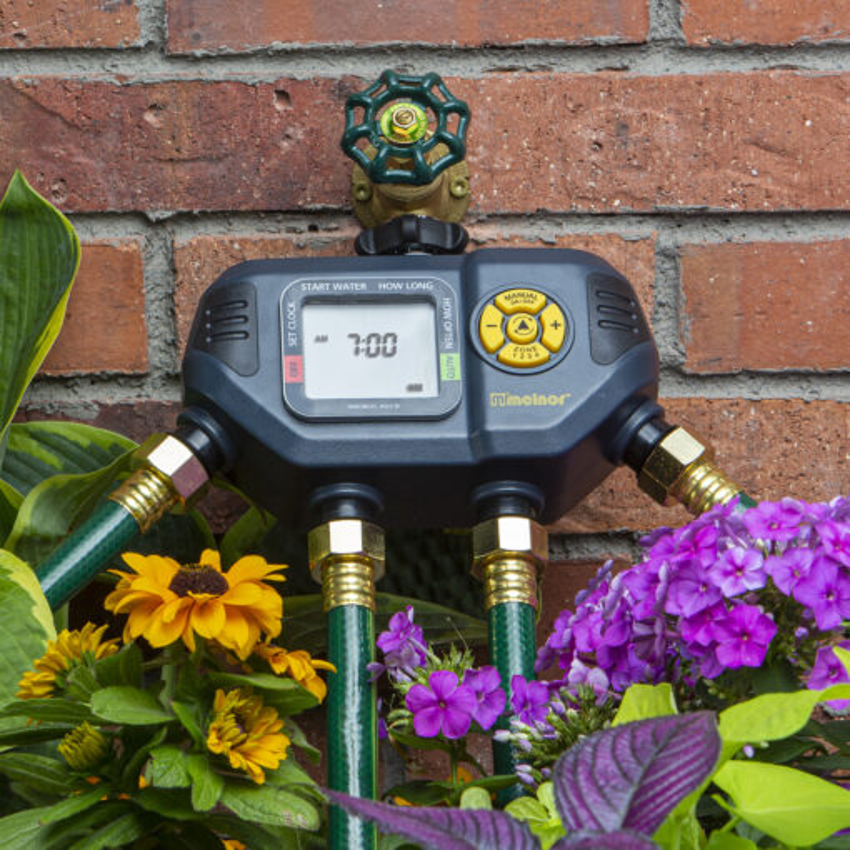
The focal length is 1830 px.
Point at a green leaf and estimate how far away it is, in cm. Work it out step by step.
Pixel: (387, 605)
Endpoints: (284, 620), (485, 622)
Span in pixels = sqrt((485 - 284)**2 + (622 - 620)**2) = 201 px
Actual span ~ 8.4 cm
Distance = focal length * actual span / span in pixels = 1830 * 8.4 / 201 = 76.5 cm
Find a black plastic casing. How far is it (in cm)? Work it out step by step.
Pixel: (450, 442)
Endpoints: (187, 399), (657, 385)
Span in pixels = sqrt((657 - 187)**2 + (399 - 385)**2) = 470 px
Actual span ~ 18.1 cm
Distance = focal length * actual span / span in pixels = 1830 * 18.1 / 470 = 70.5 cm
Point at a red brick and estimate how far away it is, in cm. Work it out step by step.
Pixel: (340, 245)
Endpoints: (177, 265), (654, 249)
Span in pixels = sqrt((654 - 177)**2 + (265 - 249)**2) = 477 px
Actual span ~ 21.9 cm
Distance = focal length * actual span / span in pixels = 1830 * 21.9 / 477 = 84.0 cm
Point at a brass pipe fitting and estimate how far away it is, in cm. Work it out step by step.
Pixel: (160, 480)
Endpoints: (130, 514), (189, 449)
Span in pixels = sqrt((189 - 130)**2 + (514 - 449)**2) = 88 px
Actual span ~ 3.3 cm
Distance = focal length * actual span / span in pixels = 1830 * 3.3 / 88 = 68.6 cm
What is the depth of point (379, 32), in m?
0.852
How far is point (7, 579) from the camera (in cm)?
68.0
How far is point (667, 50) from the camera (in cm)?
85.4
